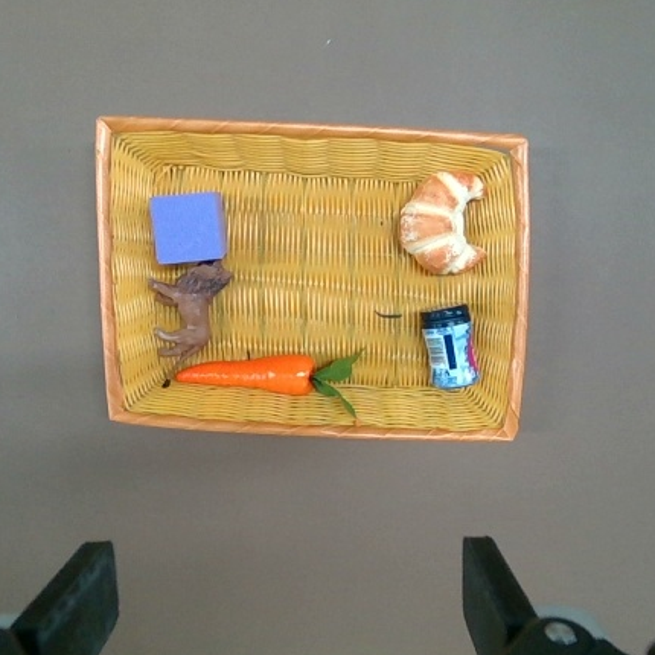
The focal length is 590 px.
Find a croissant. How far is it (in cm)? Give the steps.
Location: (430, 223)
Edges: (440, 172), (443, 273)
Span in pixels = √((443 - 440)² + (273 - 172)²) = 101 px
Real span ≈ 9.5 cm
Distance = focal length × real span / span in pixels = 590 × 9.5 / 101 = 55.5 cm
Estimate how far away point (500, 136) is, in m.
0.533
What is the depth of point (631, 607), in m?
0.642
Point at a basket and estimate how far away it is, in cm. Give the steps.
Location: (316, 194)
Edges: (101, 271), (527, 289)
Span in pixels = √((527 - 101)² + (289 - 271)²) = 426 px
Real span ≈ 39.5 cm
Distance = focal length × real span / span in pixels = 590 × 39.5 / 426 = 54.7 cm
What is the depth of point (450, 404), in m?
0.595
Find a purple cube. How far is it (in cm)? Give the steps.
Location: (186, 220)
Edges: (152, 231), (224, 223)
Span in pixels = √((224 - 152)² + (231 - 223)²) = 72 px
Real span ≈ 6.5 cm
Distance = focal length × real span / span in pixels = 590 × 6.5 / 72 = 53.3 cm
